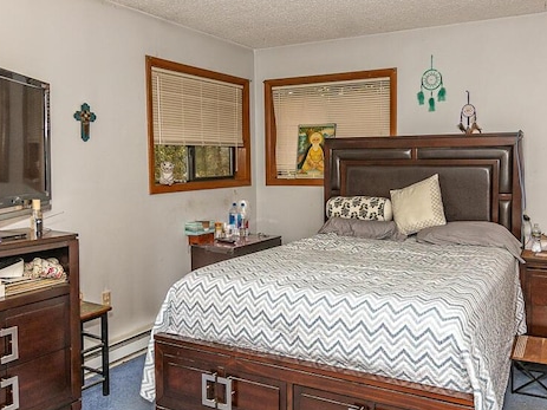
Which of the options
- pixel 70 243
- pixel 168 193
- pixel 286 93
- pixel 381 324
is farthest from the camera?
pixel 286 93

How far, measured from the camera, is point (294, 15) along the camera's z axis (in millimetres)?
4197

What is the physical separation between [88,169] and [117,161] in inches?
11.1

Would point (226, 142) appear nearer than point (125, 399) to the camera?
No

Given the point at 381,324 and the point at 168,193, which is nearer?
the point at 381,324

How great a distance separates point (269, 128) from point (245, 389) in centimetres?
334

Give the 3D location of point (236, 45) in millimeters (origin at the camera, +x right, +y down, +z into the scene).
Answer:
(-364, -1601, 5231)

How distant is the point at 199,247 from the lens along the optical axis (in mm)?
4525

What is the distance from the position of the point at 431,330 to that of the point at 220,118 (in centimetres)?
339

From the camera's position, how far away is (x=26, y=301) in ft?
9.09

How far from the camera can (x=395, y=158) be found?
4536mm

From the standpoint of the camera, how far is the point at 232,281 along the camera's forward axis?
278 cm

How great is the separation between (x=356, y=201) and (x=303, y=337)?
219cm

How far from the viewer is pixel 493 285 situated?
9.09ft

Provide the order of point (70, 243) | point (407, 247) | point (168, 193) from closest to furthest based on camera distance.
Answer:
point (70, 243), point (407, 247), point (168, 193)

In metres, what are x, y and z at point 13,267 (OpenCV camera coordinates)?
(-1.37, 0.33, 2.86)

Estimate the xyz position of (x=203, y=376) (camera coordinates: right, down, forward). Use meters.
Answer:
(-0.36, 0.89, 2.74)

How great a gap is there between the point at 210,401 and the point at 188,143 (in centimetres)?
253

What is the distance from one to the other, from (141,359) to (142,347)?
0.18m

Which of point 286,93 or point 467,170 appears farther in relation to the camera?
point 286,93

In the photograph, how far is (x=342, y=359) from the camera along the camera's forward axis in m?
2.40

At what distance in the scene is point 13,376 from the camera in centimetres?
271

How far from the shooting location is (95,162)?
150 inches
